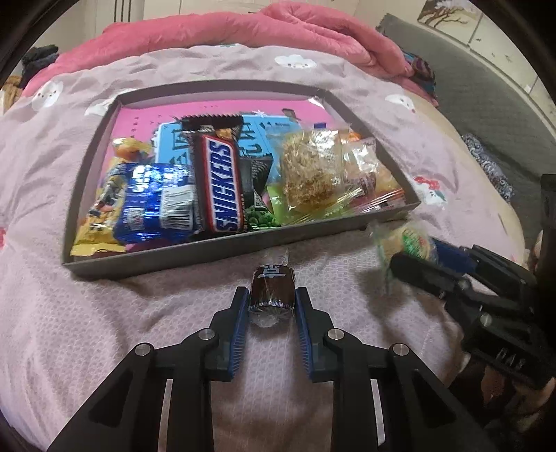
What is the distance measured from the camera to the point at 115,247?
0.111 metres

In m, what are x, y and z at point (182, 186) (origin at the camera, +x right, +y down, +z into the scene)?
(-0.060, -0.034, 0.129)

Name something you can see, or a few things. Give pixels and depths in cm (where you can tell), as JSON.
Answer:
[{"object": "clear-wrapped rice cake", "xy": [309, 174]}, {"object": "blue packet", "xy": [156, 205], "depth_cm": 11.8}, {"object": "grey tray", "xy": [173, 249], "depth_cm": 10.6}, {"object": "small dark wrapped chocolate cake", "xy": [272, 289], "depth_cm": 11.4}]

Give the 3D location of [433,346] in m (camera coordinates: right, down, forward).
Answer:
(0.144, 0.097, 0.135)

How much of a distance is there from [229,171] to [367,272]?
0.427 feet

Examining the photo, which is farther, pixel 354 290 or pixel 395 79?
pixel 395 79

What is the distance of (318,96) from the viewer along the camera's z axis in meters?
0.274

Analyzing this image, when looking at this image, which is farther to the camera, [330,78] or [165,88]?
[330,78]

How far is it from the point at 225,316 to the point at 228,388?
2.14 inches

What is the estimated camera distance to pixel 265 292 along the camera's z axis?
0.113m

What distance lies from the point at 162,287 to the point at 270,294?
0.227 feet

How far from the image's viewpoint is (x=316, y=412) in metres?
0.102

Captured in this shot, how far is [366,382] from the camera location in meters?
0.052

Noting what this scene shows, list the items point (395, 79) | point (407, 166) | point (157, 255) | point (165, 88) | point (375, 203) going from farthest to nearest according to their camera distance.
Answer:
point (395, 79), point (407, 166), point (165, 88), point (375, 203), point (157, 255)

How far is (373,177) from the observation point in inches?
6.09

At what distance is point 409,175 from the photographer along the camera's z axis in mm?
270

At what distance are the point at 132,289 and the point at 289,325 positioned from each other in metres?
0.104

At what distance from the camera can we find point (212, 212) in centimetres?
11.5
